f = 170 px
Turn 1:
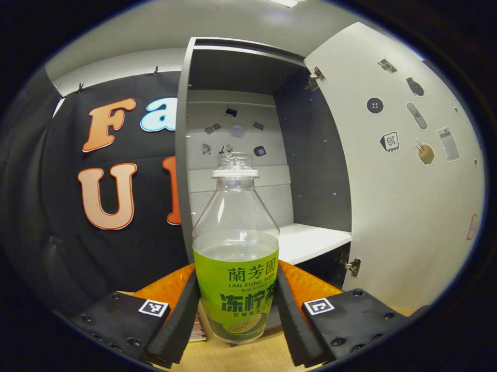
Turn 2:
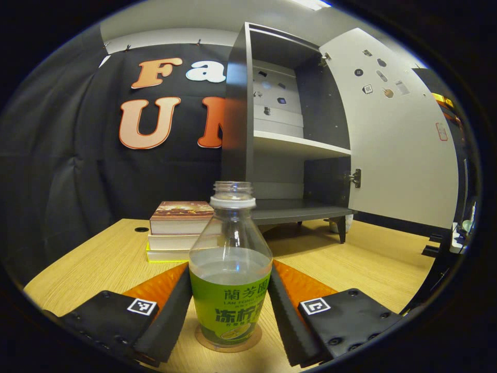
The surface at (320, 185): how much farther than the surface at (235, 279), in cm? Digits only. 49.5
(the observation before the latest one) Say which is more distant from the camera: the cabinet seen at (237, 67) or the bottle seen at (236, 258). cabinet
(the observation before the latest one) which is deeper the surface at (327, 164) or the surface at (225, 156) surface at (327, 164)
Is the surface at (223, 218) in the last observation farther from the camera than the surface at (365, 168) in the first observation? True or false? False
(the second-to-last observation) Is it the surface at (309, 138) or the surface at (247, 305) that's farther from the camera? surface at (309, 138)
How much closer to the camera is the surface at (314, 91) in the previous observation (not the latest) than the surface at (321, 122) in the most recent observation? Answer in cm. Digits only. 19.2
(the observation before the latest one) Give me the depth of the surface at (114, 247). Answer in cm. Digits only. 47.8
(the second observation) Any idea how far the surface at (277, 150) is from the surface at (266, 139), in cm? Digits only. 15.5
